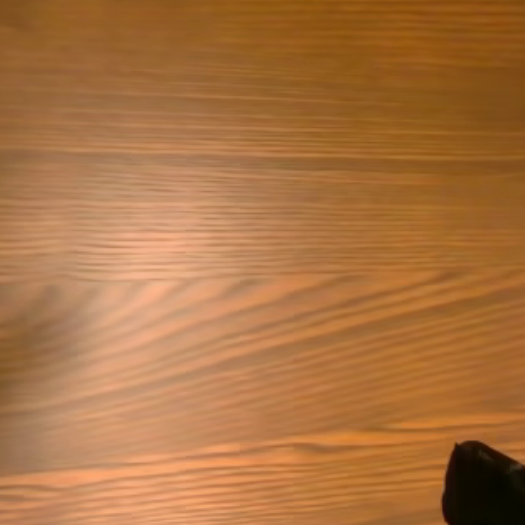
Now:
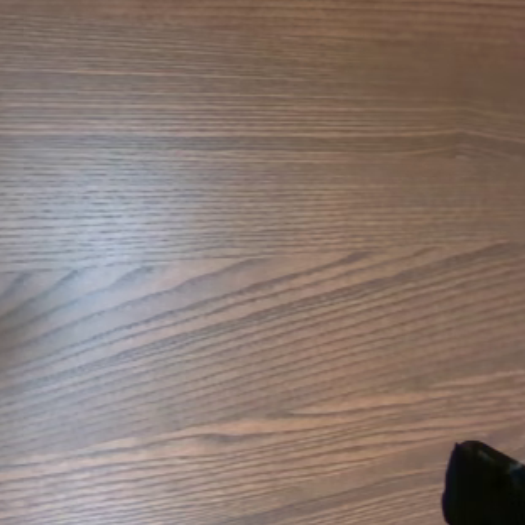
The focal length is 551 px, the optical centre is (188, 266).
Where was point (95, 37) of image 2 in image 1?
[207, 65]
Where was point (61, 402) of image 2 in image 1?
[169, 406]
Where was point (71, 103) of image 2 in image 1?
[185, 125]
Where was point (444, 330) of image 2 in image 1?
out of view
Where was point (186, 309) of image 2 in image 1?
[286, 322]
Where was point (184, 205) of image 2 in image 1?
[286, 222]
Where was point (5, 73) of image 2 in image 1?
[128, 97]
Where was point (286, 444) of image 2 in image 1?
[377, 458]
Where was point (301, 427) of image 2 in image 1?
[392, 442]
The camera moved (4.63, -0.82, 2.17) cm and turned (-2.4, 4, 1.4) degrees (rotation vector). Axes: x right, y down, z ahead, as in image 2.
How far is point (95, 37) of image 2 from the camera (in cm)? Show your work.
Match in image 1: (207, 65)
Lens distortion: small
With the camera's turn undone = (207, 65) rotated by (2.4, -4, -1.4) degrees = (163, 38)
Shift in x = 163 - 95 = 68 px
Pixels from centre = 163 - 188 = -25 px
Depth = (focal length × move right - pixels from centre × move ahead) / shift = (551 × 4.63 - (-25) × 2.17) / 68 = (2551.13 - (-54.25)) / 68 = 2605.38 / 68 = 38.3 cm
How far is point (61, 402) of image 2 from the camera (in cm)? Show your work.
Match in image 1: (169, 406)
Lens distortion: small
With the camera's turn undone = (169, 406) rotated by (2.4, -4, -1.4) degrees = (134, 383)
Shift in x = 134 - 61 = 73 px
Pixels from centre = 134 - 188 = -54 px
Depth = (focal length × move right - pixels from centre × move ahead) / shift = (551 × 4.63 - (-54) × 2.17) / 73 = (2551.13 - (-117.18)) / 73 = 2668.31 / 73 = 36.6 cm
